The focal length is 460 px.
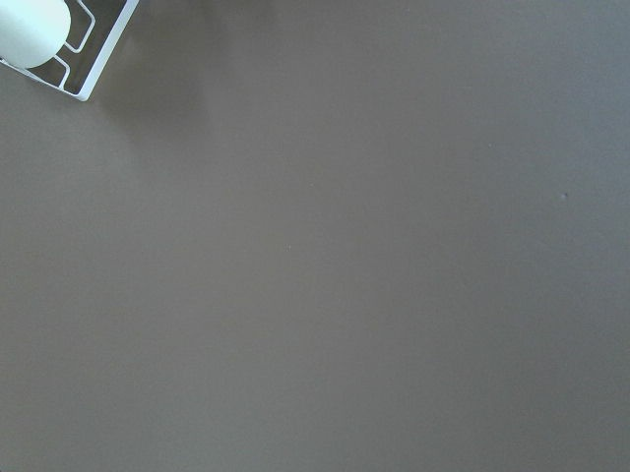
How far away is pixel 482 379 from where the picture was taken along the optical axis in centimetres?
40.2

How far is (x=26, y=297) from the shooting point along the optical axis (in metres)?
0.462

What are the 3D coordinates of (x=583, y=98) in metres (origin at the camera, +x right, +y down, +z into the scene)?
(0.248, -0.130, 0.423)

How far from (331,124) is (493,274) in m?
0.207

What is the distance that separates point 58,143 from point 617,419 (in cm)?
59.0

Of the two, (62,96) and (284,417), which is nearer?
(284,417)

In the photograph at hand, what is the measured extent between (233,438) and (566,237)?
0.354 meters

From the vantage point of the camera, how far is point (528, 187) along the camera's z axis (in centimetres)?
41.8

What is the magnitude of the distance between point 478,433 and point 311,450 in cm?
14.8

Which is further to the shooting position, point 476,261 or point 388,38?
point 388,38

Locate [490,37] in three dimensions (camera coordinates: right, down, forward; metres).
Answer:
(0.168, -0.192, 0.437)

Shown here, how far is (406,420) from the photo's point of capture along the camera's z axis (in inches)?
15.92

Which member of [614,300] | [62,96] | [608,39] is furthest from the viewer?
[62,96]

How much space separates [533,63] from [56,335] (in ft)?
1.745

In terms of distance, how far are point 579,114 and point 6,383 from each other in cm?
61.0

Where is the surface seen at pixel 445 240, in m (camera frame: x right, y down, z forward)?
(0.119, 0.002, 0.420)

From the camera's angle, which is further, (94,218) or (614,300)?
(94,218)

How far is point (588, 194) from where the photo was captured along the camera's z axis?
413 mm

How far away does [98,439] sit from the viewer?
437mm

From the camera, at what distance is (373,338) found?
1.370 feet

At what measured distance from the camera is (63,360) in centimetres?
45.0

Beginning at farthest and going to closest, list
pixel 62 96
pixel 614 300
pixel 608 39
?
pixel 62 96 > pixel 608 39 > pixel 614 300

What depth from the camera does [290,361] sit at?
0.425 metres
